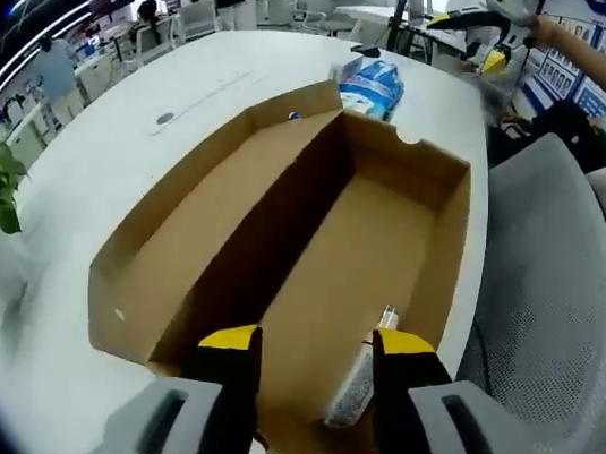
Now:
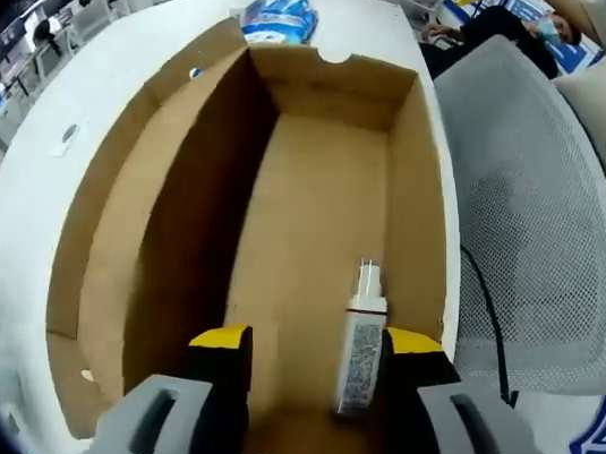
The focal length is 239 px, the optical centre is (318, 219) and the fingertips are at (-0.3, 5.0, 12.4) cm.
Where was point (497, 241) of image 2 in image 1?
[507, 325]
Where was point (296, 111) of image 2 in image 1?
[369, 174]
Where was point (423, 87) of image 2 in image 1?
[471, 179]
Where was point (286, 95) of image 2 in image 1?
[363, 159]
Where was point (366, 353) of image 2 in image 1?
[367, 379]
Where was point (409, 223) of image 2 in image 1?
[432, 286]
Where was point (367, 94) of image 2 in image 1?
[427, 175]
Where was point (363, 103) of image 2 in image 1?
[422, 181]
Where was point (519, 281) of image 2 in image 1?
[518, 366]
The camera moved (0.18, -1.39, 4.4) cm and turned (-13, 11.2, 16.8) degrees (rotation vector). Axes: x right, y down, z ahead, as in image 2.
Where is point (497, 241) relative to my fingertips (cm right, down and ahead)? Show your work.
Match in image 1: (507, 325)
Lens distortion: too large to triangulate
Depth by eye ≈ 20.4 cm
Right of the camera ≈ 19.3 cm
Down from the camera ≈ 2.4 cm
From the fingertips = (right, down, depth) − fingertips = (19.3, 2.4, 20.4) − (-0.3, 5.0, 12.4) = (19.6, -2.6, 8.0) cm
Between the fingers? no
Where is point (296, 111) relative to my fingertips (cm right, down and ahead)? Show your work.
Match in image 1: (369, 174)
Lens distortion: small
With the camera's turn undone = (369, 174) rotated by (13, -11.2, -16.8) degrees = (300, 109)
Parallax in x = 300 − 296 = 4 px, too small to triangulate
Depth by eye ≈ 23.6 cm
Right of the camera ≈ -2.4 cm
Down from the camera ≈ -11.5 cm
From the fingertips = (right, down, depth) − fingertips = (-2.4, -11.5, 23.6) − (-0.3, 5.0, 12.4) = (-2.1, -16.5, 11.2) cm
Between the fingers? no
